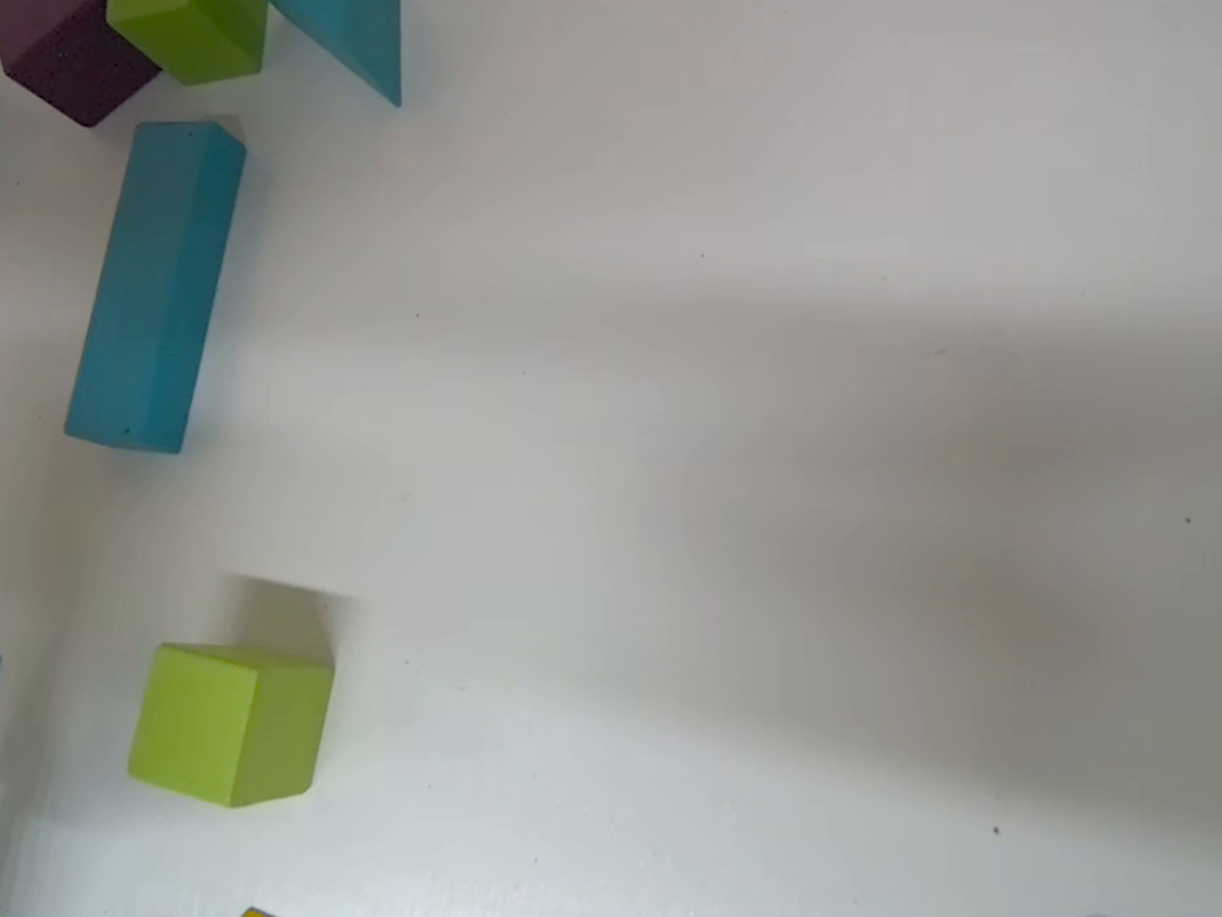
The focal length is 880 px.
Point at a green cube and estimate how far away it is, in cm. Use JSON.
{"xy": [234, 706], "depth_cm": 20.0}
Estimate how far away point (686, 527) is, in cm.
20.8
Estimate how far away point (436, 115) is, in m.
0.250
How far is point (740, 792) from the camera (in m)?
0.195
